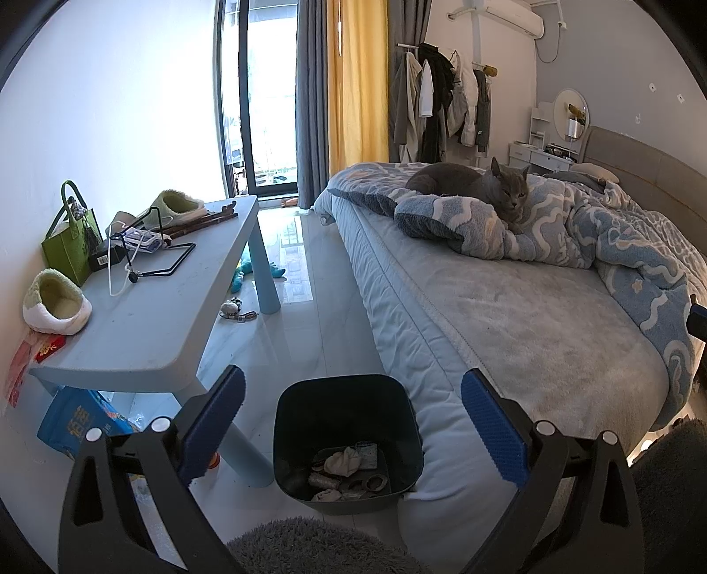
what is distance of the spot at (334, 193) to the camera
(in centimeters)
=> 102.0
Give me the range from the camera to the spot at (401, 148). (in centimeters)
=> 175.3
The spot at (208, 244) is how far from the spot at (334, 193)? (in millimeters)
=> 624
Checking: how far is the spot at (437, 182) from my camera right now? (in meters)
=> 0.606
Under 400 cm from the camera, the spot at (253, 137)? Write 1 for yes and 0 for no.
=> 1
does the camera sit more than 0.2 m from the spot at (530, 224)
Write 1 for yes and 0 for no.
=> 1
